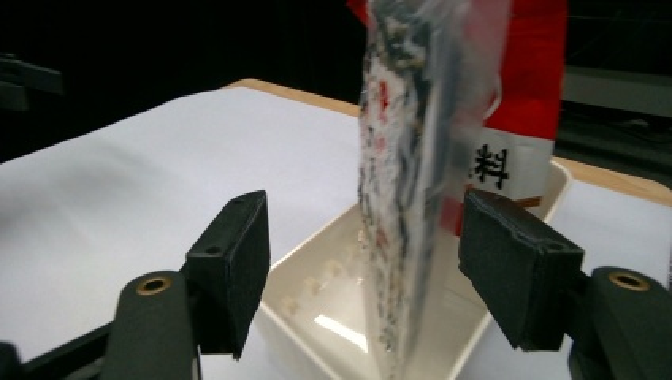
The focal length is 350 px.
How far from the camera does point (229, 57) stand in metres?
1.364

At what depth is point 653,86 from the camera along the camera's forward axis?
129.5cm

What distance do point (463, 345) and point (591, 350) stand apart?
0.209 m

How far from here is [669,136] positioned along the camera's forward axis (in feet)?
5.323

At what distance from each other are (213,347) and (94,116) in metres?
1.186

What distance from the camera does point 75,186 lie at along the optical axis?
1.528ft

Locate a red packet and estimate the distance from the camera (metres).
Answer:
(531, 72), 0.181 metres

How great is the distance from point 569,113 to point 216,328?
224.8 centimetres

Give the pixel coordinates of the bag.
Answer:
(403, 159)

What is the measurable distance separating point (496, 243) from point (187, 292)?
0.225 feet

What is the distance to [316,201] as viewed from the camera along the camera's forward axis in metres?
0.398

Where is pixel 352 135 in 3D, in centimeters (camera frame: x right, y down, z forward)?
(2.6, -8.3, 52.1)

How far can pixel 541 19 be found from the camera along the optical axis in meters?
0.167

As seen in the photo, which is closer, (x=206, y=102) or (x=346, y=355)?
(x=346, y=355)

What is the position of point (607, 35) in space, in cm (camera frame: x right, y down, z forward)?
(118.7, -67.5, 149.1)

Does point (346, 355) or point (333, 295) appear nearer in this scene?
point (346, 355)

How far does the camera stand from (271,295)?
10.20 inches

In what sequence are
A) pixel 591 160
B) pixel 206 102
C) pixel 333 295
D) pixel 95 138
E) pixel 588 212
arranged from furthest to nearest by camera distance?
pixel 591 160, pixel 206 102, pixel 95 138, pixel 588 212, pixel 333 295

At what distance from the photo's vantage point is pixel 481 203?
0.091 meters
